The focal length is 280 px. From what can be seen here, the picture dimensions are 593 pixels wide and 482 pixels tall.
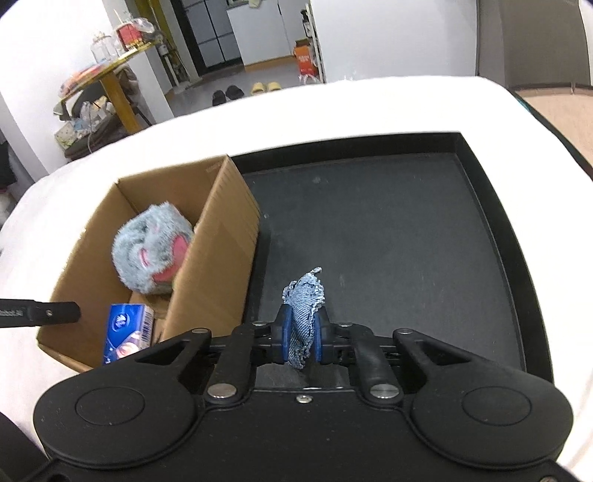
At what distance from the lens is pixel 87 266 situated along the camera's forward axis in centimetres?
21.0

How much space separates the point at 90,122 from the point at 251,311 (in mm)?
1634

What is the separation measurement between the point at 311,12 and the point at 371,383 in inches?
64.05

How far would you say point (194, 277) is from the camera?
6.37 inches

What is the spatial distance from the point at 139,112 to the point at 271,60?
145.8cm

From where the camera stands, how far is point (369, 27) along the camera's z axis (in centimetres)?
107.7

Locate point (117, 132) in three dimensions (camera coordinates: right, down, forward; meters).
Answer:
(-1.042, -0.627, 1.194)

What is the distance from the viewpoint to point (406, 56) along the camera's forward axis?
1.180m

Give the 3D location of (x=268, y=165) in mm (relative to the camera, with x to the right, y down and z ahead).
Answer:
(-48, -105, 358)

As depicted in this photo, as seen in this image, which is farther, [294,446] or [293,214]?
[293,214]

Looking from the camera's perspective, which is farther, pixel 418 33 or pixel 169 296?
pixel 418 33

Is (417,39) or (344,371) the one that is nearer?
(344,371)

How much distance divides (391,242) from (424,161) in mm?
135

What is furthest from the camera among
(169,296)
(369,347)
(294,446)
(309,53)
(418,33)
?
(309,53)

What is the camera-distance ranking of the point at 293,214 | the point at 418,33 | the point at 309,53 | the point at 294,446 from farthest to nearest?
the point at 309,53, the point at 418,33, the point at 293,214, the point at 294,446

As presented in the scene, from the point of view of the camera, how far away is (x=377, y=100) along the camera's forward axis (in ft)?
1.534

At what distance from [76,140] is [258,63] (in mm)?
1845

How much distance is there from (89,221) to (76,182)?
2.018 ft

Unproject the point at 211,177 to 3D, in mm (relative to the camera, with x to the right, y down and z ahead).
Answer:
(-87, -63, 245)

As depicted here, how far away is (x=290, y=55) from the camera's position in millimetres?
2189

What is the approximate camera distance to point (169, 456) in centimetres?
3.4

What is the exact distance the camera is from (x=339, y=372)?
0.193 m

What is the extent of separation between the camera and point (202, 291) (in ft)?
0.552
